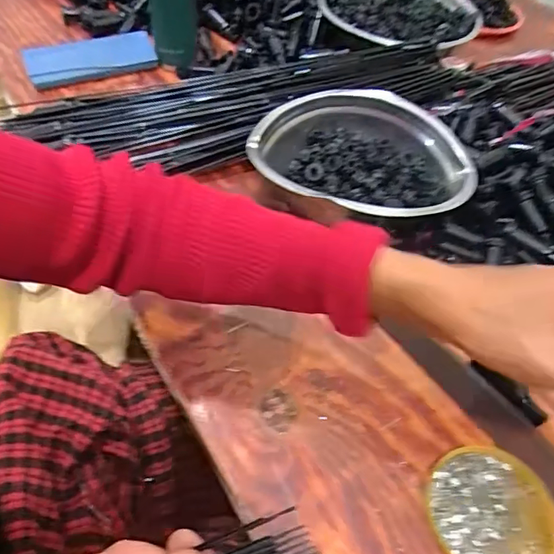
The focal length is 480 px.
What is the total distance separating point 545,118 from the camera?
54.9 centimetres

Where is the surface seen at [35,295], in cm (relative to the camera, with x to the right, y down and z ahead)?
(-52.6, 4.0, 104.7)

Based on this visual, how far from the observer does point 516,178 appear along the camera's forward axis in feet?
1.63

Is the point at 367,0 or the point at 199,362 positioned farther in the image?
the point at 367,0

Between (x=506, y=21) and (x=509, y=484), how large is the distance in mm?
726

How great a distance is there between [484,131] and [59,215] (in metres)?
0.48

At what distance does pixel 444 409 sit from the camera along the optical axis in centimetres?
37.9

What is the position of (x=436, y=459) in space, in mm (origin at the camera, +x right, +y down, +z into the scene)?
(115, 131, 354)

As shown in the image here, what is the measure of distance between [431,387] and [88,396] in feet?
1.09

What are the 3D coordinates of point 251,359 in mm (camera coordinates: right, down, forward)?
(-21, 68, 397)

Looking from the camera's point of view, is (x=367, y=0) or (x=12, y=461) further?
(x=367, y=0)

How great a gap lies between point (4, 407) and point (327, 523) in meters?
0.33

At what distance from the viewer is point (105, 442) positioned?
0.48 metres

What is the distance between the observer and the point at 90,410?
1.582 feet

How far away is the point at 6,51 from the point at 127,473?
622 millimetres

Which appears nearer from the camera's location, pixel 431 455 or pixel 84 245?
pixel 84 245

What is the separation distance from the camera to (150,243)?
12.09 inches

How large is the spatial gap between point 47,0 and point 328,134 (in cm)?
60.1

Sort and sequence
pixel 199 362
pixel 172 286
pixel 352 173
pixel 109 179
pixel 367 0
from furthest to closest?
pixel 367 0
pixel 352 173
pixel 199 362
pixel 172 286
pixel 109 179

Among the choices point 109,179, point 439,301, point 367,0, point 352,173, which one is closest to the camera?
point 439,301

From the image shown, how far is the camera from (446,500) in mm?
337

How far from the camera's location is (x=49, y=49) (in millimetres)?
641

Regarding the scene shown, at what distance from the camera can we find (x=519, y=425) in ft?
1.22
